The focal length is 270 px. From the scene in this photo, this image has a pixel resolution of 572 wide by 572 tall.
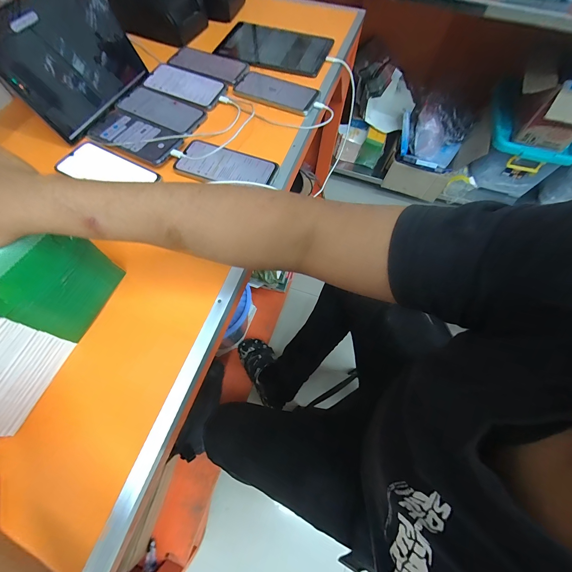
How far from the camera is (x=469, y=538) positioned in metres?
0.178

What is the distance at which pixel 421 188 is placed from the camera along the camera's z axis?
1.453 meters

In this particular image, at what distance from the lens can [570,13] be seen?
102.1cm

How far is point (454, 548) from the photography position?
0.602 ft

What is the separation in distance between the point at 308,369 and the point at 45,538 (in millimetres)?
649

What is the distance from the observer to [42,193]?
0.704 feet

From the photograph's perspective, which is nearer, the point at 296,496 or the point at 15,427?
the point at 15,427

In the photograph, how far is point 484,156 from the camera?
138.3cm

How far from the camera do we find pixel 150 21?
62.8 centimetres

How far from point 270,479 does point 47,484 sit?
1.170 feet

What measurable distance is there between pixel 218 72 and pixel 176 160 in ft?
0.818

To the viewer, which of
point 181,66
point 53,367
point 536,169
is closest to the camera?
point 53,367

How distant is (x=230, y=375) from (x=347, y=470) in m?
0.559

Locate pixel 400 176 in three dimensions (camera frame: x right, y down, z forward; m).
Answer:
(0.610, -0.582, 1.450)

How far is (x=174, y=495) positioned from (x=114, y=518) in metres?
0.660

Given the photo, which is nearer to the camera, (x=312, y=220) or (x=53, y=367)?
(x=312, y=220)

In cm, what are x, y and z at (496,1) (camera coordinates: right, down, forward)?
(77.9, -105.2, 100.5)

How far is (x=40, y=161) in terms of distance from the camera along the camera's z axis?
46.8 centimetres

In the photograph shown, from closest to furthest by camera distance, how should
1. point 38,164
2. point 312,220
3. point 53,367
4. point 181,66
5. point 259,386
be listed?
point 312,220 → point 53,367 → point 38,164 → point 181,66 → point 259,386

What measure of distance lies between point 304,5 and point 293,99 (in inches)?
24.46

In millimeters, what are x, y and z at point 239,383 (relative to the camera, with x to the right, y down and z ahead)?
(-165, 347, 967)

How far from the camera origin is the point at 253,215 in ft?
0.802
